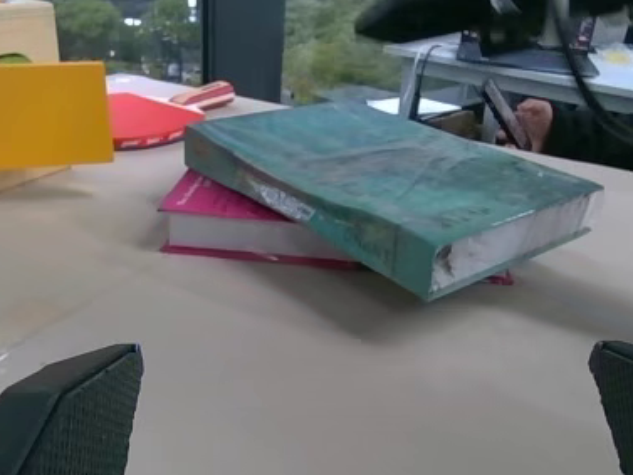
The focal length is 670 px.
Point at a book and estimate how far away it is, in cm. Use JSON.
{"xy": [381, 188], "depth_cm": 38.9}
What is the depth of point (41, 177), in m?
0.53
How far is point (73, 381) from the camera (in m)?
0.08
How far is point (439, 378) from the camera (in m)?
0.32
